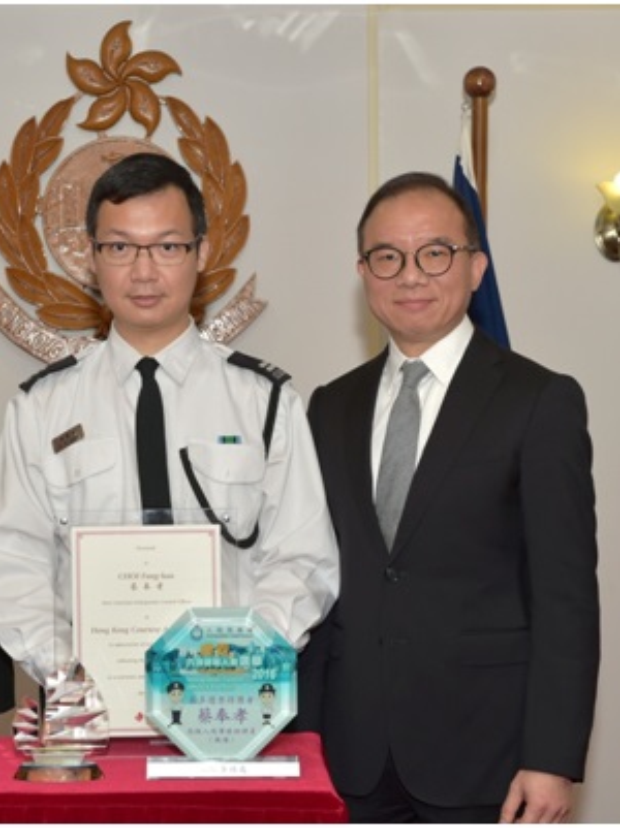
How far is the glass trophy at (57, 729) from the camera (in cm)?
211.1
